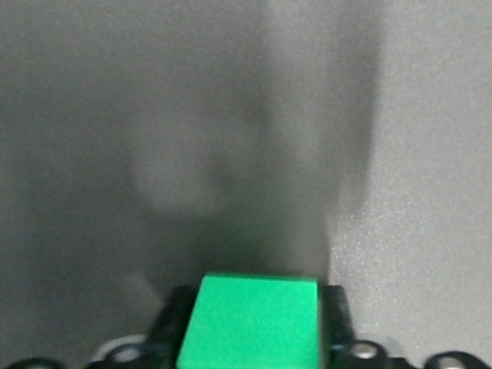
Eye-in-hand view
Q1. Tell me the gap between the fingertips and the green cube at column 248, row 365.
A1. 4.9 centimetres

